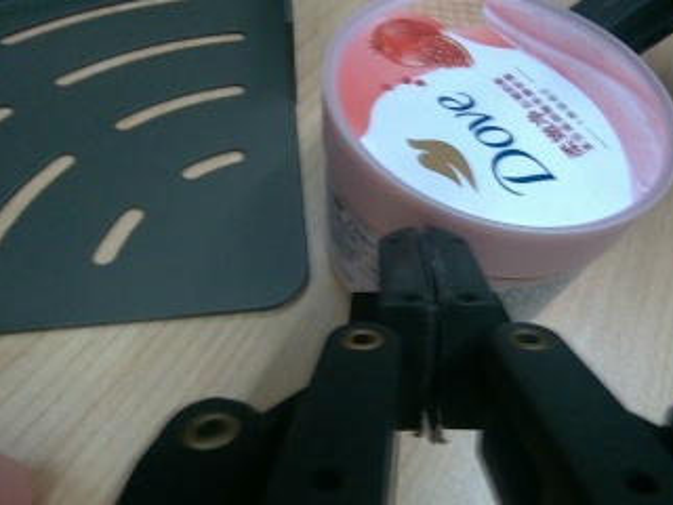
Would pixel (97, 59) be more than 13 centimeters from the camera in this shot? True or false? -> True.
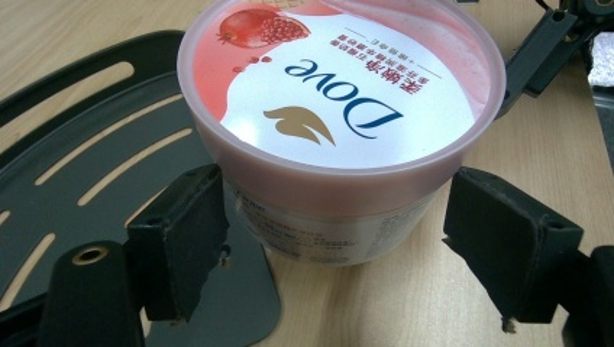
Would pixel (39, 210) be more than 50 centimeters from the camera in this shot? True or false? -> False.
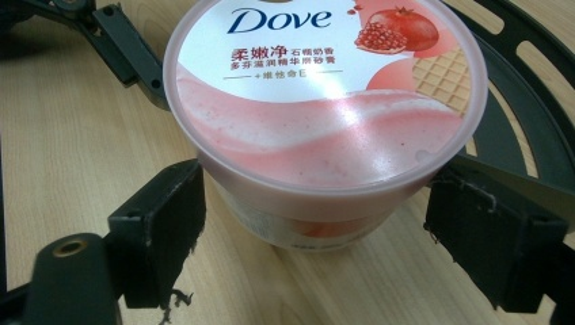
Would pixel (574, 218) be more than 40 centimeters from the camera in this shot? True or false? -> False.
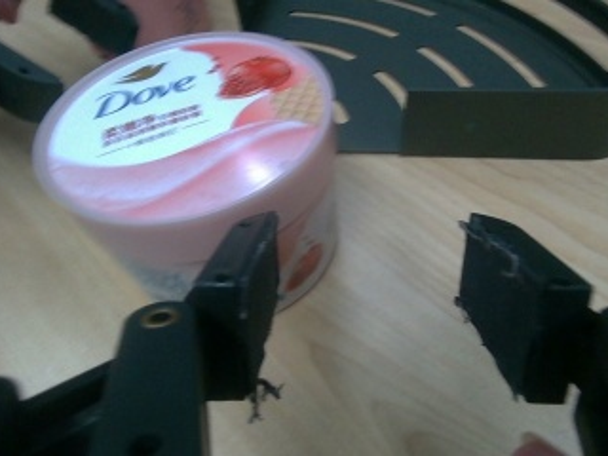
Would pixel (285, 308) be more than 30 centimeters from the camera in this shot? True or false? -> False.
